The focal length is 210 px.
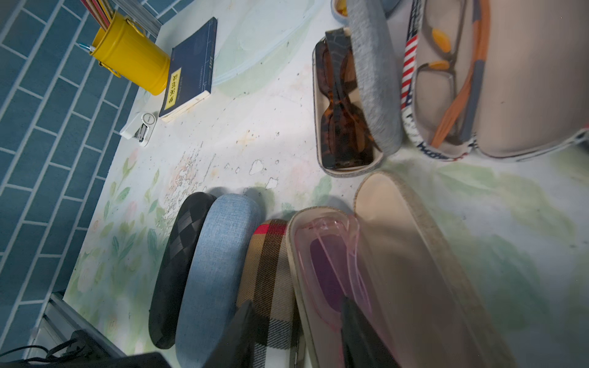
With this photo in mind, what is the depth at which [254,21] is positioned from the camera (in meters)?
0.37

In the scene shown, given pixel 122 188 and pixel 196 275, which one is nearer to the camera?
pixel 196 275

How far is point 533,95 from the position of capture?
138 mm

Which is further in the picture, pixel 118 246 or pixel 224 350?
pixel 118 246

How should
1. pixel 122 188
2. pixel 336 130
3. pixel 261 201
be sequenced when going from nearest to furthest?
pixel 336 130 < pixel 261 201 < pixel 122 188

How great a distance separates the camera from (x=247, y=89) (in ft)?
1.05

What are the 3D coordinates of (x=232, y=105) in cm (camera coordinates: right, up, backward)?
(-10.2, 12.5, -32.8)

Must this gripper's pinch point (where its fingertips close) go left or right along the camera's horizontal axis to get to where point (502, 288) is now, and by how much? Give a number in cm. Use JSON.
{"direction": "right", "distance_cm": 12.6}

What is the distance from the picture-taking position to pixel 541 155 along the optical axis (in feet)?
0.44

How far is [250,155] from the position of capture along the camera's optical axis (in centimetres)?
27.4

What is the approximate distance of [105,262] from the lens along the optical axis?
15.61 inches

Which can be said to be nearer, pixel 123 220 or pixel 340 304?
pixel 340 304

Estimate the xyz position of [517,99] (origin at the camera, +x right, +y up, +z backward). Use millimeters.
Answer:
(151, 58, -142)

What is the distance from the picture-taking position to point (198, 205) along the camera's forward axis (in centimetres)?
25.0

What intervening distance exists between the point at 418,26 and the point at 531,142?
10.2 centimetres

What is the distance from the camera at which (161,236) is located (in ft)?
1.07

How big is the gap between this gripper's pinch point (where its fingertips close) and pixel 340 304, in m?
0.04

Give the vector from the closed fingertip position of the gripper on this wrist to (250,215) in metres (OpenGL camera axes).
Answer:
(-0.047, 0.027, -0.114)

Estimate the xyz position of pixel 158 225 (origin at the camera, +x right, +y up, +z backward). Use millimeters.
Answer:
(-228, -54, -340)

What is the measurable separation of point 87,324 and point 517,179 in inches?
23.69

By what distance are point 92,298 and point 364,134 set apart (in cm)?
53.8

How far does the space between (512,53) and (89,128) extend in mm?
797

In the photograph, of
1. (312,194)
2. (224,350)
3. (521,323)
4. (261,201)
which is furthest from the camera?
(261,201)

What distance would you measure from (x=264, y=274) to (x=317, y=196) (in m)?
0.08

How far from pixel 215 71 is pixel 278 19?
0.14m

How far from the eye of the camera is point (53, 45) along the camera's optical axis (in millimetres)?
487

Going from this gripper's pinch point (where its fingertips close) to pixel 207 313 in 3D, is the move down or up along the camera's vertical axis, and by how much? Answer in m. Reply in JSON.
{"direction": "down", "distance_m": 0.053}
